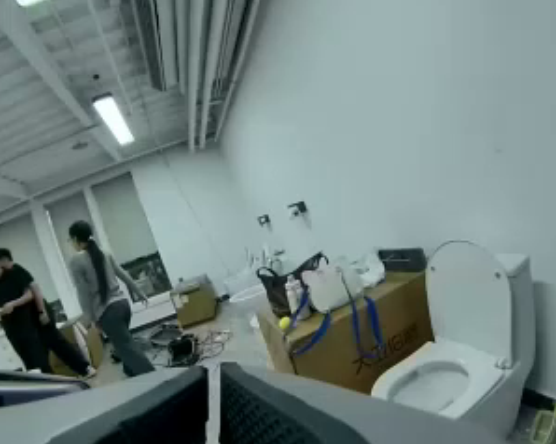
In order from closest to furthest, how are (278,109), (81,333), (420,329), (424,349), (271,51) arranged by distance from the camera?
1. (424,349)
2. (420,329)
3. (271,51)
4. (278,109)
5. (81,333)

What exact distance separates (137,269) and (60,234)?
1.433 m

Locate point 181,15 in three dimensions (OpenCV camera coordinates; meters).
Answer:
(-0.619, -1.504, 1.706)

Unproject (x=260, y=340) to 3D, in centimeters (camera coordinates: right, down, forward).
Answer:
(-14.9, 119.5, 273.9)

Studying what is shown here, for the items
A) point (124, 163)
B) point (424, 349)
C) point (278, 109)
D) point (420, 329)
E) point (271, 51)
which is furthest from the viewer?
point (124, 163)

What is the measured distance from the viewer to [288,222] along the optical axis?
2993 mm

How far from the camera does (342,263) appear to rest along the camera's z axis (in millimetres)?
1266

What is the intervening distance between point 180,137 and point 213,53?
223.7 cm

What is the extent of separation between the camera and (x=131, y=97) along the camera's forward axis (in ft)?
9.127

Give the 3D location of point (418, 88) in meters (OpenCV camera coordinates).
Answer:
(0.601, -0.546, 1.112)

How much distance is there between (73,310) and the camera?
11.613 ft

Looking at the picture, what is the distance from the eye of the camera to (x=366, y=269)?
149.7 cm

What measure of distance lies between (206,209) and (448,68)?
378.4cm

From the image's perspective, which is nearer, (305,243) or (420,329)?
(420,329)

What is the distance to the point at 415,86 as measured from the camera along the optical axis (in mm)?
1126

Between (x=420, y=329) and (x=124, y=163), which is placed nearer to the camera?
(x=420, y=329)

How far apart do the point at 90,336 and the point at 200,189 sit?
8.776ft

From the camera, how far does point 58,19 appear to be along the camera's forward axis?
1.364 meters

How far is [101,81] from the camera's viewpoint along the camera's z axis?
7.380 feet

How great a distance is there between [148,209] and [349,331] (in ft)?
12.448

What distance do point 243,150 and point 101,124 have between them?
1729 mm

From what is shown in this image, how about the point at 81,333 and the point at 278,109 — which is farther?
the point at 81,333

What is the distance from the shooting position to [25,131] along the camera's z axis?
7.230 feet
